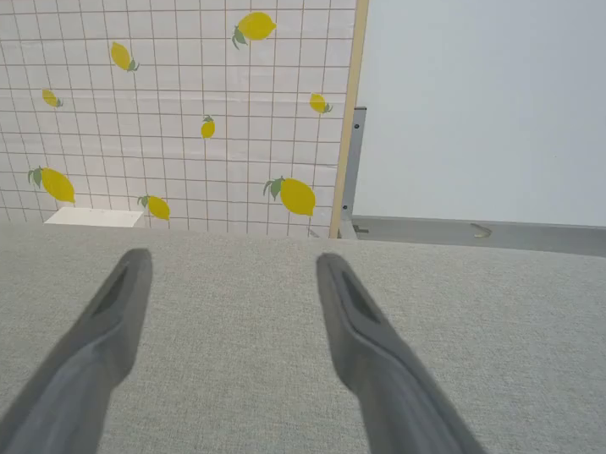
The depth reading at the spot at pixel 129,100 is 86 cm.
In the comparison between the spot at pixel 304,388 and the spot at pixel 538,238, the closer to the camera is the spot at pixel 304,388.
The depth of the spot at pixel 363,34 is 83 cm.
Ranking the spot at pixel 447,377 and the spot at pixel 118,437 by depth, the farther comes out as the spot at pixel 447,377.
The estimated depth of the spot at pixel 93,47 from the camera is 81 cm.
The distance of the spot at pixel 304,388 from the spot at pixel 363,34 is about 74 cm.
